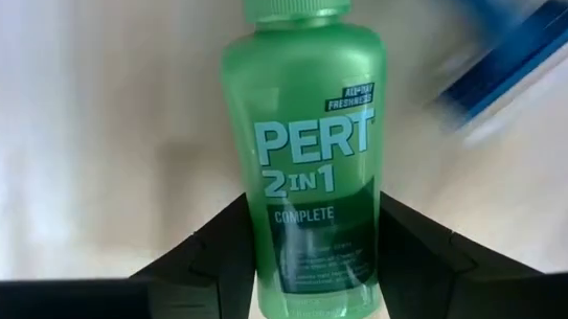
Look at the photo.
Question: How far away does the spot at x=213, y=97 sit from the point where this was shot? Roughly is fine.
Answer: 10 cm

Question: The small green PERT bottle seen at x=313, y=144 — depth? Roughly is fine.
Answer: 7 cm

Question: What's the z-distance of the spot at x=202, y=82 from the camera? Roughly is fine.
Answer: 10 cm

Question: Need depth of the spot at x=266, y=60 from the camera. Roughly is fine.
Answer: 7 cm

